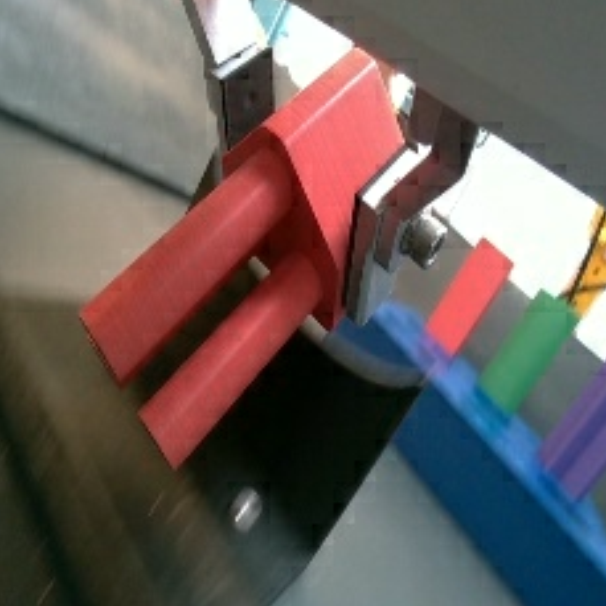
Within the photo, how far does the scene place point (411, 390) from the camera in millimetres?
144

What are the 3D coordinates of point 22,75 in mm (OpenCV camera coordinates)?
(-185, -113, 263)

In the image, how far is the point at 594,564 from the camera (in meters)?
0.256

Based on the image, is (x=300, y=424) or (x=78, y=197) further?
(x=78, y=197)

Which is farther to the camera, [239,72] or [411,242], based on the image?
[239,72]

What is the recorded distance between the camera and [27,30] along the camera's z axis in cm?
26.9

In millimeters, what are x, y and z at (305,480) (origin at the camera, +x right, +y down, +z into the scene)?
(1, 52, 159)

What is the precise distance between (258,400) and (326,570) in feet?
0.197

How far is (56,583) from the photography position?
0.322 feet

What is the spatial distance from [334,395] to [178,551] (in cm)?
6.8

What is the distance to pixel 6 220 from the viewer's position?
18.4cm

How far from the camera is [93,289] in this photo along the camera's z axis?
0.193m

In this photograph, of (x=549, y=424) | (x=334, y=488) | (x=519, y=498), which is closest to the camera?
(x=334, y=488)

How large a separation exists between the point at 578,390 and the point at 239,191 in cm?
52.2

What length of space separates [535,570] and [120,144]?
0.380 meters

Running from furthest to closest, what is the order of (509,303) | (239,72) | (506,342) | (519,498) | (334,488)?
1. (509,303)
2. (506,342)
3. (519,498)
4. (334,488)
5. (239,72)

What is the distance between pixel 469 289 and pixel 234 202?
1.329ft

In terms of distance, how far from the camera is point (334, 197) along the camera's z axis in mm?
114

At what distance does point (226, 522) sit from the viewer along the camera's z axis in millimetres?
139

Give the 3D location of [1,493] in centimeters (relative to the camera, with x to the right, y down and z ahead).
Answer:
(-7.9, 3.8, 10.3)

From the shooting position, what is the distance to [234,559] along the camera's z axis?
5.17 inches

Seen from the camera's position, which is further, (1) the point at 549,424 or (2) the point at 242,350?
(1) the point at 549,424

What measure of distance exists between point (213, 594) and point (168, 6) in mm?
411
